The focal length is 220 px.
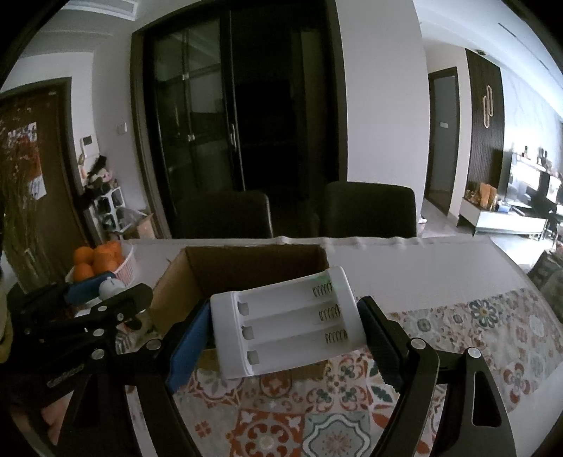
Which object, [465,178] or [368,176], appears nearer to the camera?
[368,176]

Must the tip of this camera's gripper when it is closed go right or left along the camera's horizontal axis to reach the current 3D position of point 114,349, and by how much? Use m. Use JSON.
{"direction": "left", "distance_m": 0.087}

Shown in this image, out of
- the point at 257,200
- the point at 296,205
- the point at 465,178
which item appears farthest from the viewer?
the point at 465,178

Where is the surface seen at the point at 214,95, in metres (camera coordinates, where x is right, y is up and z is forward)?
(-0.495, 1.035, 1.211)

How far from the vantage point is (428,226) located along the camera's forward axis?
85.40 inches

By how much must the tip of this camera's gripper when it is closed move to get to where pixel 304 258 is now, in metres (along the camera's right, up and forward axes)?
(0.029, 0.012, 0.204)

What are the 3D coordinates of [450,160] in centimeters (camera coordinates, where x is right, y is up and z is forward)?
(226.5, 112.2, 217.8)

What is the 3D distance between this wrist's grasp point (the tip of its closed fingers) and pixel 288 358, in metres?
0.04

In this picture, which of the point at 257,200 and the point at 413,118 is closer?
the point at 257,200

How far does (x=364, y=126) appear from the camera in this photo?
1151mm

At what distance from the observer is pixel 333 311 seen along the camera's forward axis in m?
0.10

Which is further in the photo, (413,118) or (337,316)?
(413,118)

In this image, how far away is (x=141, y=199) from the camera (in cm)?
155.0

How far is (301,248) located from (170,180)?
1.66m

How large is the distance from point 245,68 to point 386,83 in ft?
3.09

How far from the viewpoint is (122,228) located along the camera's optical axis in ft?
4.88

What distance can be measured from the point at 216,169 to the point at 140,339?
140.4 centimetres

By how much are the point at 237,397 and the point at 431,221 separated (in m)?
2.85

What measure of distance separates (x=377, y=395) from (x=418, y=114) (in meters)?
1.53

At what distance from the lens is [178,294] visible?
31.2 cm

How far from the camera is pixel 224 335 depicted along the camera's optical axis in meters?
0.10

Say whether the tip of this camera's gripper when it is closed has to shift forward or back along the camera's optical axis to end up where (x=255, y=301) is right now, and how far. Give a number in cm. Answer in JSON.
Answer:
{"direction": "back", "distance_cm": 2.0}

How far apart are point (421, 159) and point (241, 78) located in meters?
1.36

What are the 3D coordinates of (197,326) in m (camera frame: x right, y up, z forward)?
(-0.040, -0.039, 0.090)

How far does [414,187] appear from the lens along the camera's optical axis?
1.31m

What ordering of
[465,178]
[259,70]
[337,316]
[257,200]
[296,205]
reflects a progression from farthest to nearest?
[465,178] > [296,205] > [259,70] > [257,200] > [337,316]

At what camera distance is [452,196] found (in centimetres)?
223.0
